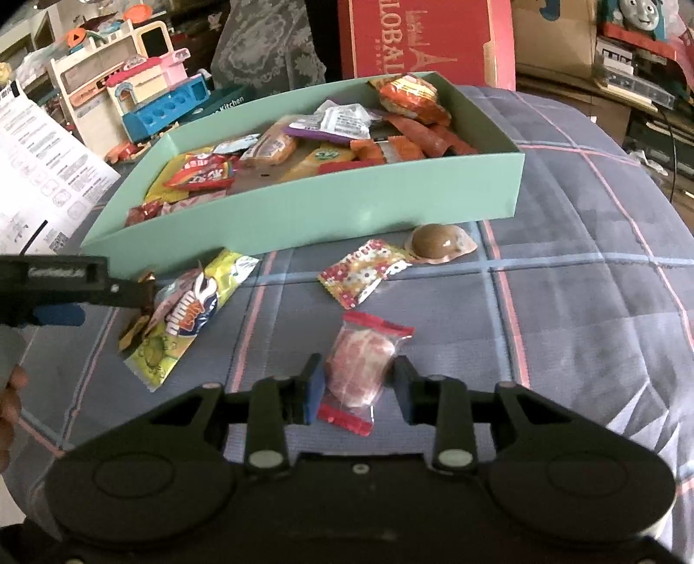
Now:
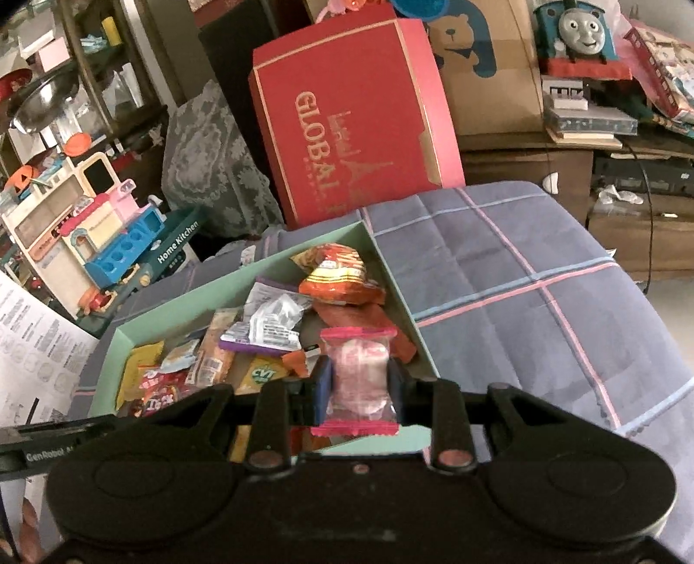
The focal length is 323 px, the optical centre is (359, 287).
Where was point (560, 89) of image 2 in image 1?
[611, 53]
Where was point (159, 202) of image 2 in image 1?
[208, 76]
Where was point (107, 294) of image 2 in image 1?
[140, 145]
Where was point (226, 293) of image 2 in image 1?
[294, 107]
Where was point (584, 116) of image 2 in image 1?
[628, 77]
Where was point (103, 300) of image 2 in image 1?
[135, 150]
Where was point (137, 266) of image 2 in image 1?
[176, 124]
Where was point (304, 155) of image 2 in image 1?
[377, 37]
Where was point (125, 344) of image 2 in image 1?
[166, 152]
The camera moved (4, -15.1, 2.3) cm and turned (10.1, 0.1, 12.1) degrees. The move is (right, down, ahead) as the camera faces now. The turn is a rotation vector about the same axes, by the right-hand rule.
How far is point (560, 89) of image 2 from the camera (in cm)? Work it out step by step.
In image 1: (611, 53)
Lens distortion: too large to triangulate
Depth by eye ≈ 49.4 cm
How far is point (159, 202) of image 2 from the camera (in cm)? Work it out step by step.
In image 1: (208, 76)
Lens distortion: too large to triangulate
Depth by eye ≈ 91.1 cm
